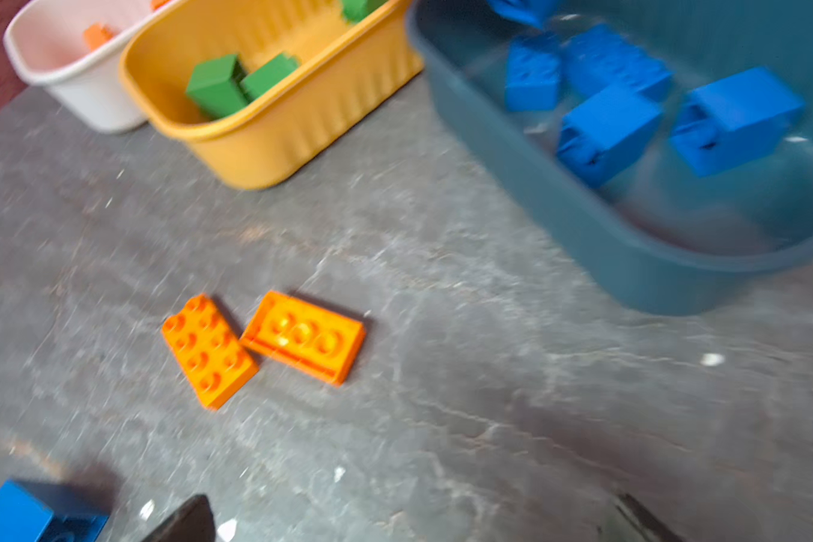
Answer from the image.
Q: What horizontal direction, left or right, takes the orange lego at (x=217, y=365) to the blue brick at (x=610, y=127) in this picture?
A: Right.
Q: Compared with the orange lego at (x=217, y=365), is the blue lego at (x=738, y=115) further right or left in the photo?
A: Right.
Q: Does the gripper overshoot the blue brick at (x=610, y=127) with its fingertips when it advances 8.2 centimetres in its pointing direction? (yes/no)
A: No.
